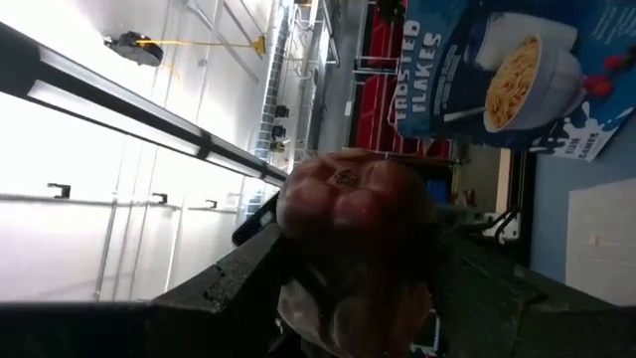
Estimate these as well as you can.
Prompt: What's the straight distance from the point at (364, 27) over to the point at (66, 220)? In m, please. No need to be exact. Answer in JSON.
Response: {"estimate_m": 4.4}

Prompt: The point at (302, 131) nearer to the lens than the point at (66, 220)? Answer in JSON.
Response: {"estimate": false}

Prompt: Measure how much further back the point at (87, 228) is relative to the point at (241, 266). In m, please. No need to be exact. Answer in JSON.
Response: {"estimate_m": 2.1}

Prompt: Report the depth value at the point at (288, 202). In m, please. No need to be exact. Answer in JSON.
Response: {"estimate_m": 0.1}

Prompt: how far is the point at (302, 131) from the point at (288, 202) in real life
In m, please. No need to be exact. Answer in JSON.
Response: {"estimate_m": 4.8}

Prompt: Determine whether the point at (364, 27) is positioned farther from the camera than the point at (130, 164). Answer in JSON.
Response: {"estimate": true}

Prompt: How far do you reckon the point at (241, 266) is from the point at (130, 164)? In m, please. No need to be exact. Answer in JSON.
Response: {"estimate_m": 2.8}

